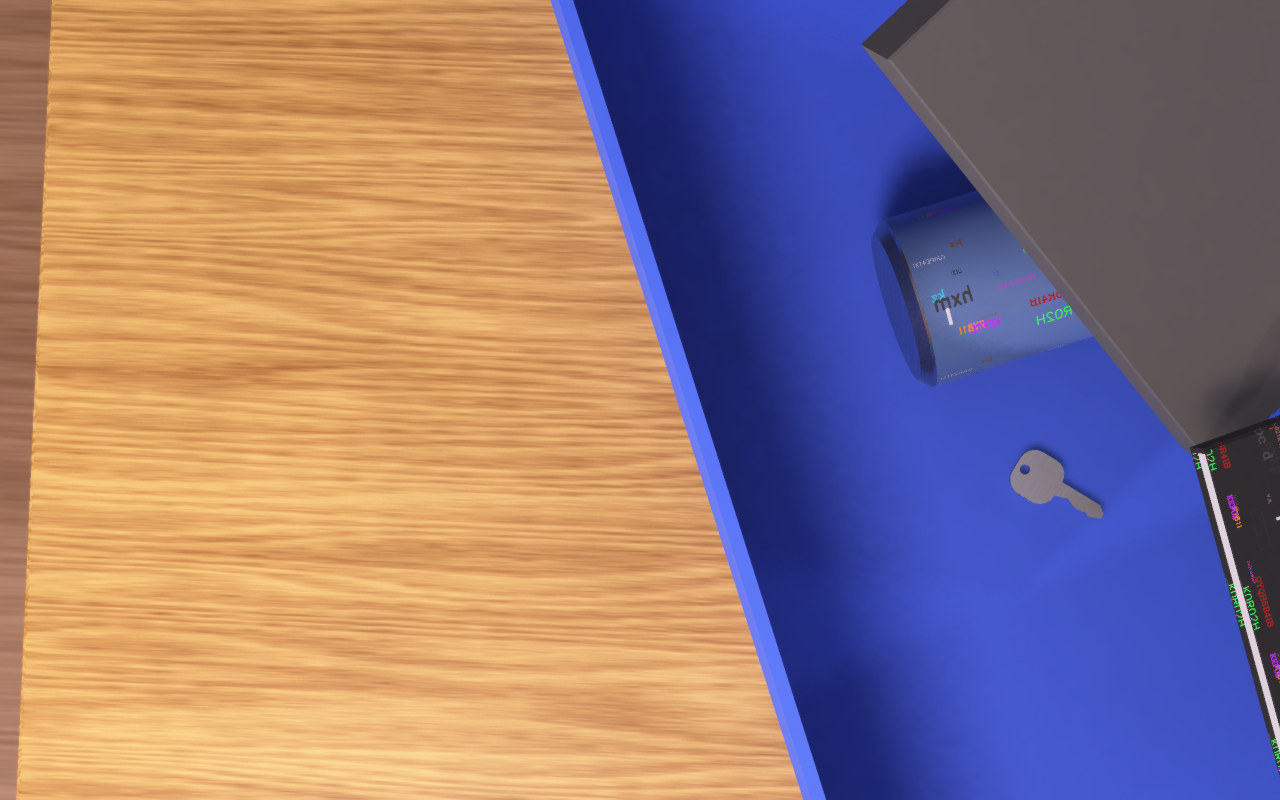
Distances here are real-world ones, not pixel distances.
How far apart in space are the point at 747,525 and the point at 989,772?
136mm

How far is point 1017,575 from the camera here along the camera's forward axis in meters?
0.848

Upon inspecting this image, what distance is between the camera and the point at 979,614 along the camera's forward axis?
84.8 centimetres

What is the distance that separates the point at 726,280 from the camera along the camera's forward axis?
85.0 centimetres

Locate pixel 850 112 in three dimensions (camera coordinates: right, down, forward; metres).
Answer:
(0.083, -0.114, 0.851)

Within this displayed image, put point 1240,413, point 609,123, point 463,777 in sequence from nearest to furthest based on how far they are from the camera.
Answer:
point 609,123
point 1240,413
point 463,777

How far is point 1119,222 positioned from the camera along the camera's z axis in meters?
0.743

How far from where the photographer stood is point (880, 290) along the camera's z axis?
0.850 metres

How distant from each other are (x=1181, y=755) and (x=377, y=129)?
40.2cm

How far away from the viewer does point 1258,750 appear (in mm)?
847

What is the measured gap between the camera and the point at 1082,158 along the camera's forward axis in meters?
0.728

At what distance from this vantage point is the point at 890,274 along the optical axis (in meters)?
0.803

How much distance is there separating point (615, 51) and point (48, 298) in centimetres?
24.5

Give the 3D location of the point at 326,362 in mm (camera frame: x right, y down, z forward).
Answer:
(-124, -15, 852)

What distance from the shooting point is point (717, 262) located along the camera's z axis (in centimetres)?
85.0

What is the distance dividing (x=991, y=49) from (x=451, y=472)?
0.920 ft

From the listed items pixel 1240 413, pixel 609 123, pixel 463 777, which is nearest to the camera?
pixel 609 123

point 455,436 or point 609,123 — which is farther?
point 455,436

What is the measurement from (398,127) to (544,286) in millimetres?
86

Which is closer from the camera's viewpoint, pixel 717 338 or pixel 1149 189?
pixel 1149 189

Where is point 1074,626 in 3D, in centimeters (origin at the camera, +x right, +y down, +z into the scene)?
(17.1, 8.9, 84.8)

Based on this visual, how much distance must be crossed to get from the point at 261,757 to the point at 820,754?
8.68 inches

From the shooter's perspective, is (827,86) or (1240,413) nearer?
(1240,413)
